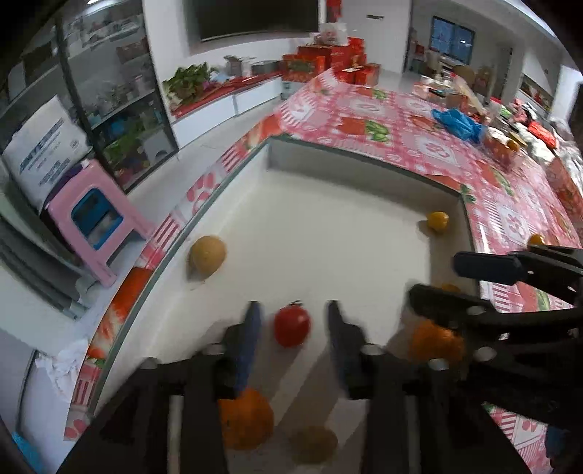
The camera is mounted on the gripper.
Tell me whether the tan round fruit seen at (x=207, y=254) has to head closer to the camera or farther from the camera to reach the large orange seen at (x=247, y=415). closer
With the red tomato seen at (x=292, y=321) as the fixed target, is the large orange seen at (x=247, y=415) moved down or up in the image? up
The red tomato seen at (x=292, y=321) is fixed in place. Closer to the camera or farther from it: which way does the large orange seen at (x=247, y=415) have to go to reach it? farther
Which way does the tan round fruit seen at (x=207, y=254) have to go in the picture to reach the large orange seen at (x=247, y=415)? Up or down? down
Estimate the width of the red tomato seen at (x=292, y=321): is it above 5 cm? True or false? false
